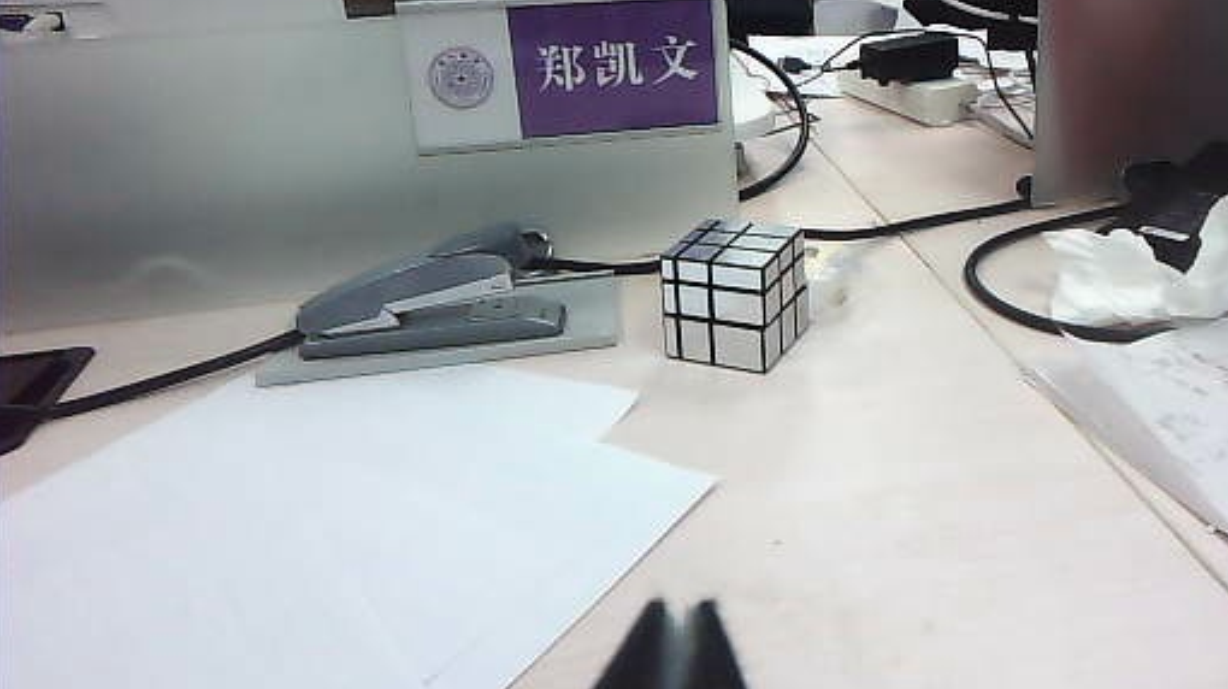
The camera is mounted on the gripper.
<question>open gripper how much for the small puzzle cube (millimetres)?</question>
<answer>74 mm.</answer>
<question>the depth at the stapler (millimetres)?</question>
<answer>581 mm.</answer>
